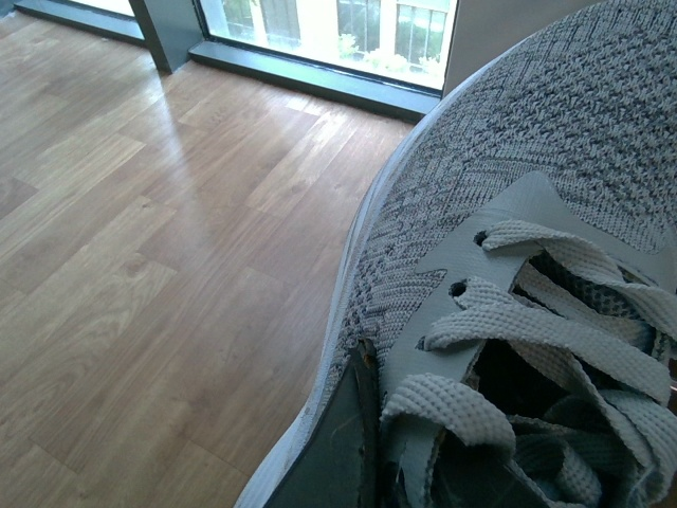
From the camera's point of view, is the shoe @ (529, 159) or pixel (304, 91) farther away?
Pixel (304, 91)
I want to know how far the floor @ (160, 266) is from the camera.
84.4 cm
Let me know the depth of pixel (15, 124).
118.3 cm
